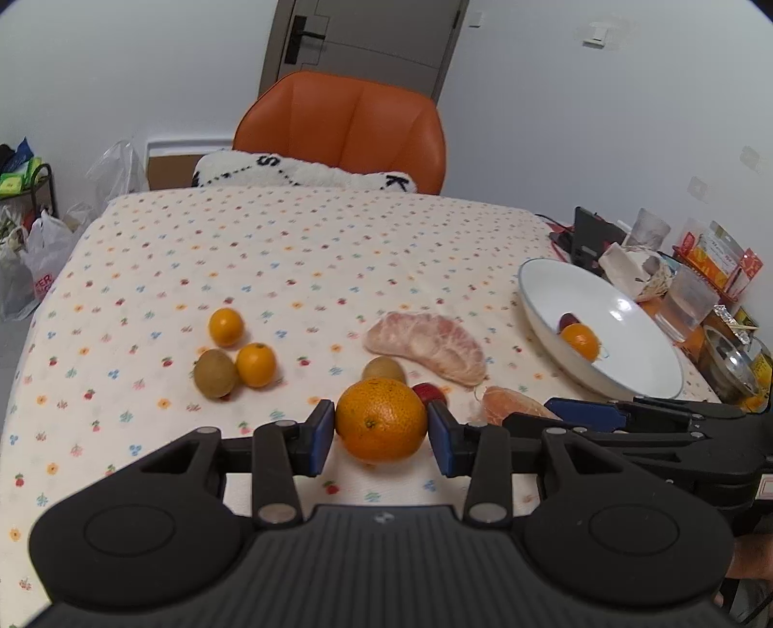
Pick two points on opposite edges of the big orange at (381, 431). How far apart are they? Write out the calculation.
Physical size ≈ 3.7 cm
Edges: (381, 378), (381, 462)
Size in pixels = 462 - 378 = 84 px
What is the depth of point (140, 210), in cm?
32.8
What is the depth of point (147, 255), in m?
0.27
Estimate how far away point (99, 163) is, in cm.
95.0
